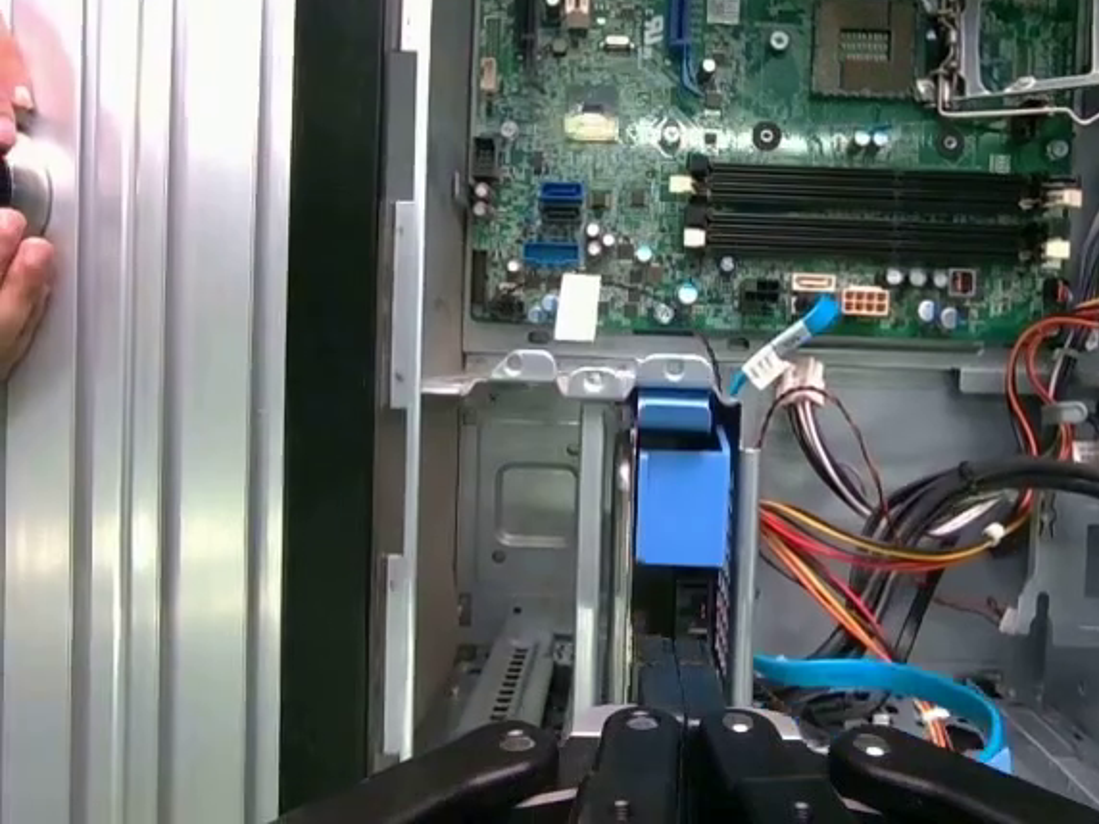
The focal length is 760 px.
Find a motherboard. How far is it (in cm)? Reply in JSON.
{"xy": [715, 131], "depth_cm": 31.0}
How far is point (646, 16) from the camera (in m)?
0.31
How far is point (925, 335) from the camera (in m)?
0.31
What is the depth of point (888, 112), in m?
0.31
